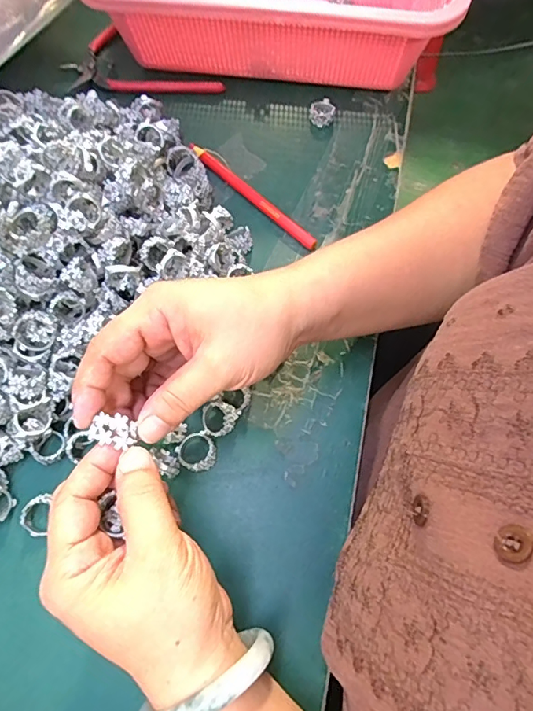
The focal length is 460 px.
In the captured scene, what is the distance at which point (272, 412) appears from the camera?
319mm

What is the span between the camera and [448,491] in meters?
0.186

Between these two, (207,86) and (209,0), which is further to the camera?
(207,86)

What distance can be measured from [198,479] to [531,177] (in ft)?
0.857

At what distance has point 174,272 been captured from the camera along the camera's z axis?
0.330m

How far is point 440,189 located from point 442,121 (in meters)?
1.343

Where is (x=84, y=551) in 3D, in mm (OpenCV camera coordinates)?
(-79, 85, 201)

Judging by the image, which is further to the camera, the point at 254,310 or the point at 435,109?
the point at 435,109

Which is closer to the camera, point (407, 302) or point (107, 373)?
point (107, 373)

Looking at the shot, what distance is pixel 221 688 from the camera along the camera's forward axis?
7.58 inches

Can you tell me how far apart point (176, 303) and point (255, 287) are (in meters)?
0.041

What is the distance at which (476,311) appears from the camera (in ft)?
0.716

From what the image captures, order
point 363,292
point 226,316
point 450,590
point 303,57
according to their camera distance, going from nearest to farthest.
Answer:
point 450,590 → point 226,316 → point 363,292 → point 303,57

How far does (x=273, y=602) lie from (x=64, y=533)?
0.140 meters

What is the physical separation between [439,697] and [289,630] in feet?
0.435

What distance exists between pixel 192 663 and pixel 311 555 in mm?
111

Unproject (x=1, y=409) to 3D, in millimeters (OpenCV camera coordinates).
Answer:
(-164, 33, 287)

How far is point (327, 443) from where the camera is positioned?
312 millimetres

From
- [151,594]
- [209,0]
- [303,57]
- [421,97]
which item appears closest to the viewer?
[151,594]

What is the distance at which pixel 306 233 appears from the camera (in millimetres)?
361

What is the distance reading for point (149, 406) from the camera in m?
0.228

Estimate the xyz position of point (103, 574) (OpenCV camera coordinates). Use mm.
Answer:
(-69, 93, 197)

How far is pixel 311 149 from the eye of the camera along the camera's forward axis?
0.399 metres
